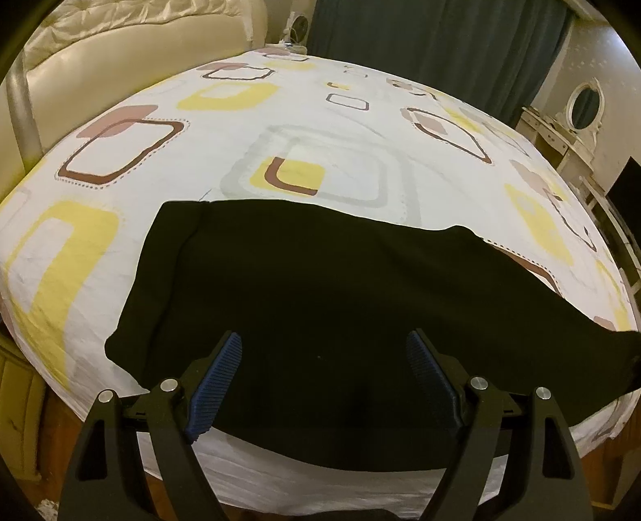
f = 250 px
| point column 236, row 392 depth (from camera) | 13.8 centimetres. |
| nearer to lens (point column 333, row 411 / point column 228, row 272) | Point column 333, row 411. |
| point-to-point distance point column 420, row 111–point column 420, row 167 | 42.7 centimetres. |
